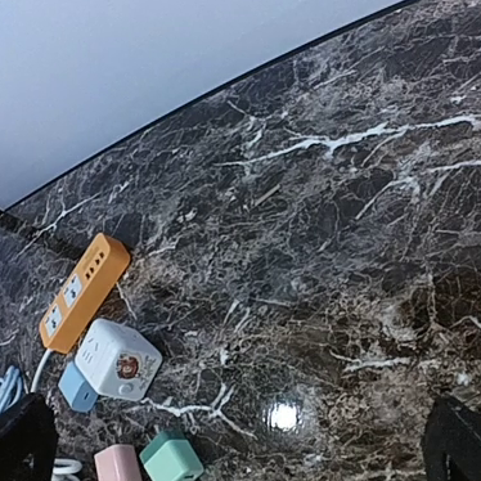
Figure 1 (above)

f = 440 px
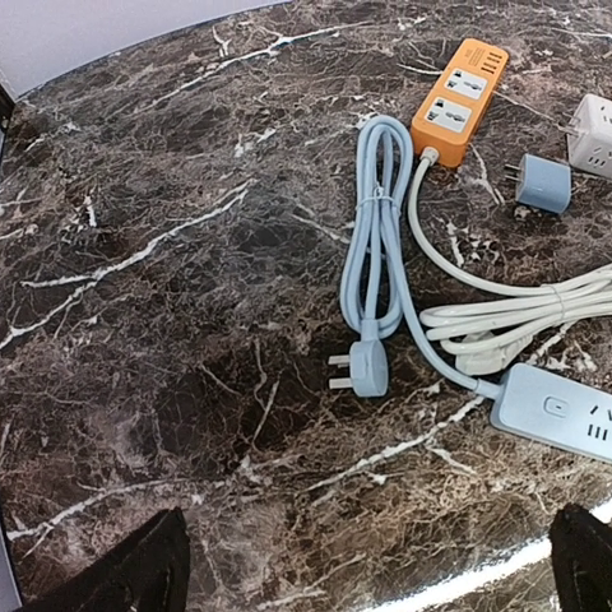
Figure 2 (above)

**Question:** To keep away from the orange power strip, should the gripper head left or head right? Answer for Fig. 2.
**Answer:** left

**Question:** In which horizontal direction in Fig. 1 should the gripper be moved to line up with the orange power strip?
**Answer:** left

